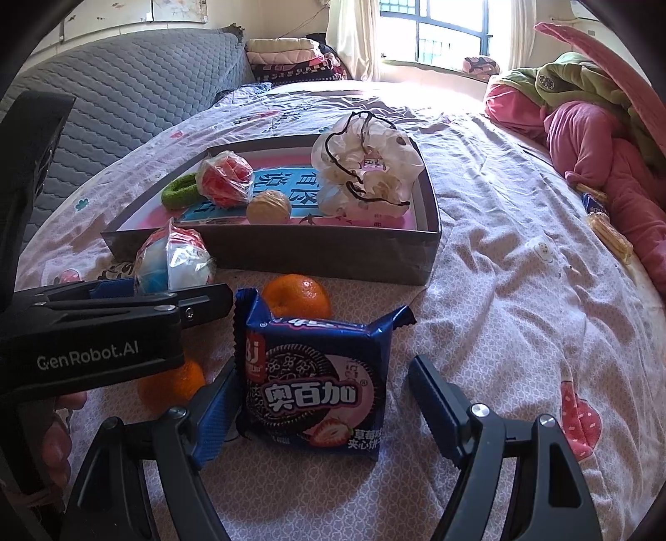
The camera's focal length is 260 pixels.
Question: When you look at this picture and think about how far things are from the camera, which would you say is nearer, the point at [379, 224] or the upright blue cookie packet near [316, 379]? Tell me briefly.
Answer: the upright blue cookie packet near [316, 379]

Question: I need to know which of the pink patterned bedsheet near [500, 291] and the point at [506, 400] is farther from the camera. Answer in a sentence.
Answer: I'd go with the pink patterned bedsheet near [500, 291].

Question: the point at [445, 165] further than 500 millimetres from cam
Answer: Nope

